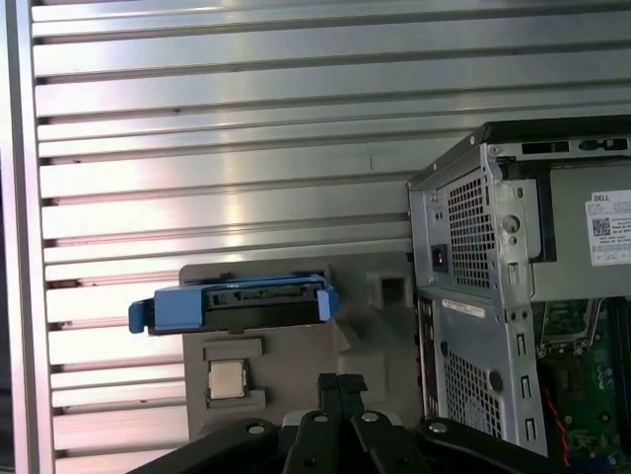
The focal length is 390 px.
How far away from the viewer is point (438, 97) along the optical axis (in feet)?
1.28

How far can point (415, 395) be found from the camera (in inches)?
14.62

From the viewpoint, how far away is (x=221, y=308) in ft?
0.72

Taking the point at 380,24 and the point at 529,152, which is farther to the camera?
the point at 380,24

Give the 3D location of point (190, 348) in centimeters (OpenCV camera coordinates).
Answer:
(-11.4, 10.0, 36.5)

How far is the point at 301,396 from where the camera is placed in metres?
0.36

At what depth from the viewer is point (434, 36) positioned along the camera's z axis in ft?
1.28

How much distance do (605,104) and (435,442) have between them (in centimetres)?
43.6

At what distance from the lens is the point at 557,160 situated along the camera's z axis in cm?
21.7

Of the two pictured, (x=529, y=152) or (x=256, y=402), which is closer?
(x=529, y=152)

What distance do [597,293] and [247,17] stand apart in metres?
0.38

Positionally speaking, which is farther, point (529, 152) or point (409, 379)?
point (409, 379)

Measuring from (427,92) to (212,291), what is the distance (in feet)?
0.98

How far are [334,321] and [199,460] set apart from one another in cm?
27.8

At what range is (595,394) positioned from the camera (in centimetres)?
36.1

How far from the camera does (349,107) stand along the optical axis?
15.22 inches

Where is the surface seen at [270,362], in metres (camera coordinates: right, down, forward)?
(-0.040, 0.113, 0.365)

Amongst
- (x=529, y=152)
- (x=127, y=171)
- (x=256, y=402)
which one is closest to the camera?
(x=529, y=152)

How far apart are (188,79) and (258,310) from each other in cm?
27.3

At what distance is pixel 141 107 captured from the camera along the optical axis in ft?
1.26

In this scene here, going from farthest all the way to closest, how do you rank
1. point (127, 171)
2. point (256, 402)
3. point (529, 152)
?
point (127, 171)
point (256, 402)
point (529, 152)

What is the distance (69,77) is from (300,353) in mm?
353

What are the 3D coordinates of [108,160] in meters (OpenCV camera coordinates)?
(-0.200, -0.079, 0.381)
